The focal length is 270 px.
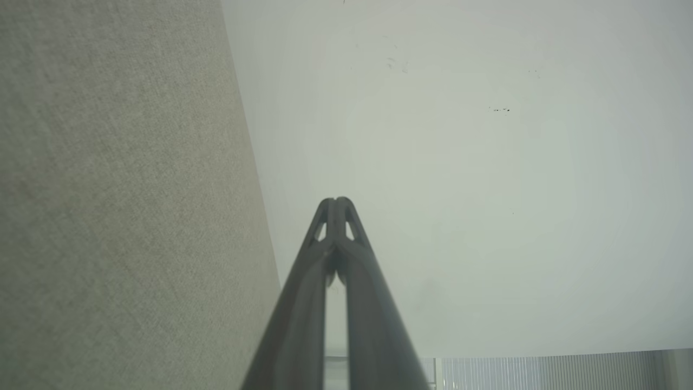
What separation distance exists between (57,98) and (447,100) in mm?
585

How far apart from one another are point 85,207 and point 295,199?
1.872 feet

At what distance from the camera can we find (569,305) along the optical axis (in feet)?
2.74

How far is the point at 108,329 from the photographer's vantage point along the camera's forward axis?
0.488 ft

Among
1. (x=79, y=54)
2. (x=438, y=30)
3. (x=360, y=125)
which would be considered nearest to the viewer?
(x=79, y=54)

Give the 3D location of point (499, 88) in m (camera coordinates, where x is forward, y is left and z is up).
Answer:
(0.544, -0.323, 0.205)

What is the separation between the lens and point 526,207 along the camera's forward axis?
2.259ft

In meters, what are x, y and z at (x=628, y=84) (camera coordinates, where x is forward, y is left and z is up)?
(0.517, -0.596, 0.214)

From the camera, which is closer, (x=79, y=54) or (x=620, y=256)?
(x=79, y=54)

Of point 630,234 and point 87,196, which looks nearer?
point 87,196

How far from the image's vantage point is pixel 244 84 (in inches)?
21.32

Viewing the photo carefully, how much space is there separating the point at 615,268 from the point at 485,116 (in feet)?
2.23

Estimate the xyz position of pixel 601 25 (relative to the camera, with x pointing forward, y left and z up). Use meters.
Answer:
(0.467, -0.486, 0.305)

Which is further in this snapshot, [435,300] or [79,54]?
[435,300]

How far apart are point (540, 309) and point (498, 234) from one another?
366mm

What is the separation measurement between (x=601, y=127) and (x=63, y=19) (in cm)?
84.9

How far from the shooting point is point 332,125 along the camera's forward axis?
1.947 ft

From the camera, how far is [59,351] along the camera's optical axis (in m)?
0.12

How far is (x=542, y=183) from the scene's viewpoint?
0.65 meters

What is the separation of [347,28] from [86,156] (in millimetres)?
473

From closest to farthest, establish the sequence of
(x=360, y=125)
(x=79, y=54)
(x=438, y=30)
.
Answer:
(x=79, y=54) → (x=438, y=30) → (x=360, y=125)

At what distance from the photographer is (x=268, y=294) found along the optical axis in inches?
16.98

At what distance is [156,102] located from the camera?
0.18 m
